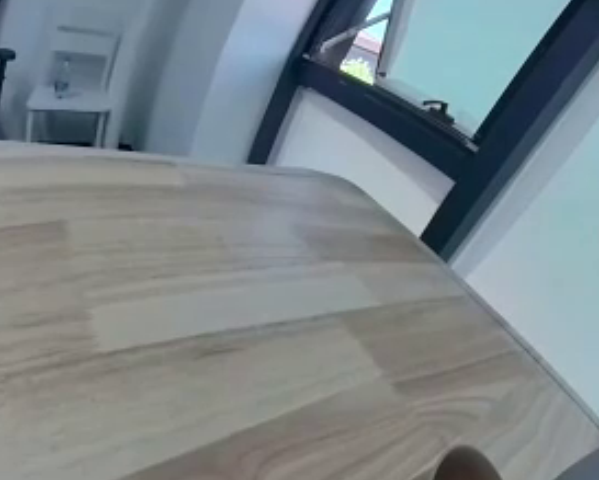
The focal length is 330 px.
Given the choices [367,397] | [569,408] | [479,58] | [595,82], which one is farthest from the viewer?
[479,58]

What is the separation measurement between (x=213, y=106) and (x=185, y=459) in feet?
4.43

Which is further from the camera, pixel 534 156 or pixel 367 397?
pixel 534 156

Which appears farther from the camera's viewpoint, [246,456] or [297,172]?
[297,172]

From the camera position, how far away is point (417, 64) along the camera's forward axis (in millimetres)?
1311

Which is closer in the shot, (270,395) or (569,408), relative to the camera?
(270,395)

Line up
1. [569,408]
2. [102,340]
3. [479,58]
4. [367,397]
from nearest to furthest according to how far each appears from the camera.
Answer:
[102,340] < [367,397] < [569,408] < [479,58]

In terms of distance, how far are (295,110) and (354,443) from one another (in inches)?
56.61

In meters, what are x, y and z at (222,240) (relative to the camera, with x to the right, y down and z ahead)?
(-0.073, -0.001, 0.339)

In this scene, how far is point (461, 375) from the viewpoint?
27.8cm

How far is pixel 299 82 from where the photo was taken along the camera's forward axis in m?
1.38

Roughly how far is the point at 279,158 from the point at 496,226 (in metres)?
0.99

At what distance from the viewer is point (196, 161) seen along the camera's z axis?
19.53 inches

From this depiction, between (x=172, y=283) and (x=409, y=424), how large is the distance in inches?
8.14

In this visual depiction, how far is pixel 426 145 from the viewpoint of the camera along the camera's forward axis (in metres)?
0.89

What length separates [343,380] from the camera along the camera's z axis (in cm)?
22.5

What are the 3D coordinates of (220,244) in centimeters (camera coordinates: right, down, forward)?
(-7.4, 0.3, 33.1)

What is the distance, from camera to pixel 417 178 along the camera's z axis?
37.70 inches

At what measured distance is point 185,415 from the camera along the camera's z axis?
16.8cm

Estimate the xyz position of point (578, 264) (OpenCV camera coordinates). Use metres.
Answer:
(0.635, 0.010, 0.609)

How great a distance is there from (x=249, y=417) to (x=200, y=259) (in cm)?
15.6

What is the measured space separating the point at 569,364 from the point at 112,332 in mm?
884

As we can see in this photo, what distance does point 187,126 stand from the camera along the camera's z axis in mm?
1423
